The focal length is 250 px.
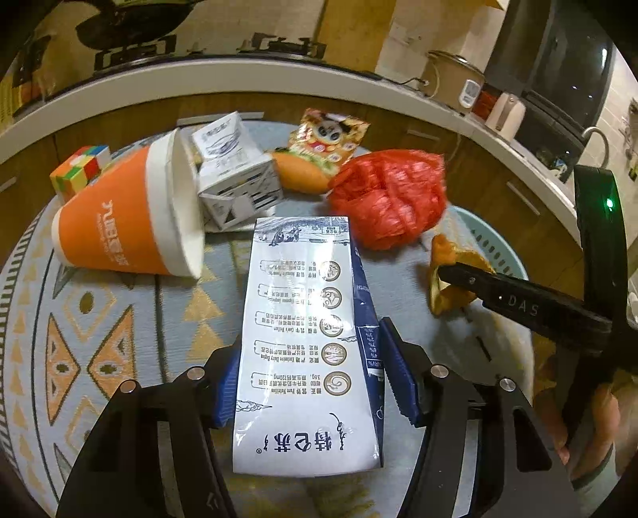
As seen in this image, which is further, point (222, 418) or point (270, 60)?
point (270, 60)

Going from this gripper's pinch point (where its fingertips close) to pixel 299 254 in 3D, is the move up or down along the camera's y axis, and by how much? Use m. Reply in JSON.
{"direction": "up", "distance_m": 0.040}

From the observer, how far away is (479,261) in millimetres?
172

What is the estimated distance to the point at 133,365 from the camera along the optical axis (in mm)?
107

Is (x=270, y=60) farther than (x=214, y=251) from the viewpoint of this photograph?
Yes

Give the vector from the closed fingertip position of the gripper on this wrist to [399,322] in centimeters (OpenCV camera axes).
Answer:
(5.9, 0.8, 3.9)

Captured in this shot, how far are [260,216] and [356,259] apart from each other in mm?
93

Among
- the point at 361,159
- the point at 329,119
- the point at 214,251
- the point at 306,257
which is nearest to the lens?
the point at 306,257

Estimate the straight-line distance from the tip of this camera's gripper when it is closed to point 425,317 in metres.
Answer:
0.096

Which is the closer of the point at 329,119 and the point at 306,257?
the point at 306,257

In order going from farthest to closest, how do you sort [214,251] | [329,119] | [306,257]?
[329,119], [214,251], [306,257]

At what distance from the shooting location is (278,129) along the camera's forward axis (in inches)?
12.79

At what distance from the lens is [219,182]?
0.142 m

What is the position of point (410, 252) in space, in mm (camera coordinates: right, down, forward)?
(86, -11, 217)

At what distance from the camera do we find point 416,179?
0.598 feet

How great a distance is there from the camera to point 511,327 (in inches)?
7.57

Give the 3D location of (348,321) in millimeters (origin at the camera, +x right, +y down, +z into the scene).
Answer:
(14, 26, 111)

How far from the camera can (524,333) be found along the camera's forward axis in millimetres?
194

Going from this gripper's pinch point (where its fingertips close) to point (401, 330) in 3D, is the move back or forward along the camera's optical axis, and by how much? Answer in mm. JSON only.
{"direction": "forward", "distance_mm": 35}

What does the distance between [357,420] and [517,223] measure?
787 mm

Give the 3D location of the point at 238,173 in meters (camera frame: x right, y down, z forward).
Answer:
(-0.052, -0.059, 0.144)

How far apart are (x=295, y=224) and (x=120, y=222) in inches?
4.19

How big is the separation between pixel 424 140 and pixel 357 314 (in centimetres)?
64.3

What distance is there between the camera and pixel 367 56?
0.755m

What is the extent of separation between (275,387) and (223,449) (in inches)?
2.31

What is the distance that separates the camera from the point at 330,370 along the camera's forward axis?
0.317 feet

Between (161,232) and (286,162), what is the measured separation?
0.450 feet
